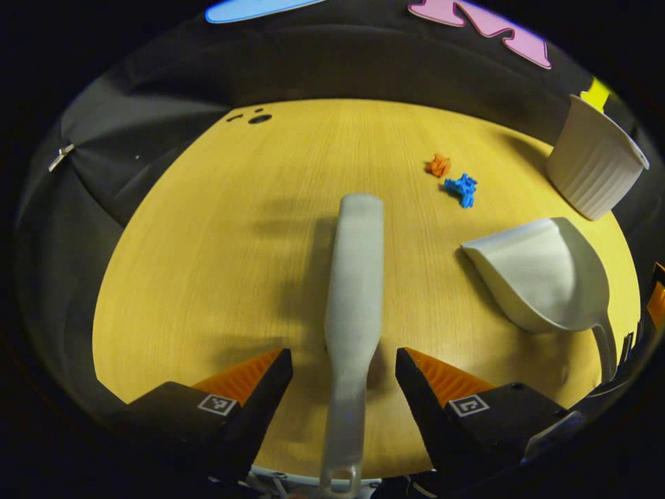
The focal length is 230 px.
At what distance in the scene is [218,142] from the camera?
35.2 cm

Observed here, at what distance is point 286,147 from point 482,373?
16.28 inches

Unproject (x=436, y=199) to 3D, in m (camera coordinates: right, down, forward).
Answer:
(0.127, -0.070, 0.245)

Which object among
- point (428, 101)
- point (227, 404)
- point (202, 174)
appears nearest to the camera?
point (227, 404)

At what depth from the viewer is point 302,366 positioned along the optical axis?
0.501 feet

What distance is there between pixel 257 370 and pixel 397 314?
123 mm

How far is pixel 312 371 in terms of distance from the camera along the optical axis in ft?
0.494

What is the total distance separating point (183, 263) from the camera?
0.678 ft

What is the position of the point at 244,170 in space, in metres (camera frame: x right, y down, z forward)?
(-0.129, -0.132, 0.288)

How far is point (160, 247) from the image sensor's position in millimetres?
218

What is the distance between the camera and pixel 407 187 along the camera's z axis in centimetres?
25.7

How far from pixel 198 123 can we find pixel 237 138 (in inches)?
11.40

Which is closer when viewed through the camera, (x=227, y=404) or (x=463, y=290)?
(x=227, y=404)

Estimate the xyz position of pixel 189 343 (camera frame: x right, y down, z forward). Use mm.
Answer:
(-136, 99, 159)

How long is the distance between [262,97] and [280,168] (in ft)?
1.280

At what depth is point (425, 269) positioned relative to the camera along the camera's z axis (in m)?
0.196

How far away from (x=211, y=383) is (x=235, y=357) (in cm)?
8.3

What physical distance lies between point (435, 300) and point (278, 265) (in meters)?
0.150

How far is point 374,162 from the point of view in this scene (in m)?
0.285

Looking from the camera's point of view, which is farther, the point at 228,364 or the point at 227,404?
the point at 228,364

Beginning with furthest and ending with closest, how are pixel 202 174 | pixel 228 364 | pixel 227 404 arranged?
pixel 202 174, pixel 228 364, pixel 227 404

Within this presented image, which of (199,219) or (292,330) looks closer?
(292,330)

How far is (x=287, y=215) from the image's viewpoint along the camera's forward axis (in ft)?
0.778
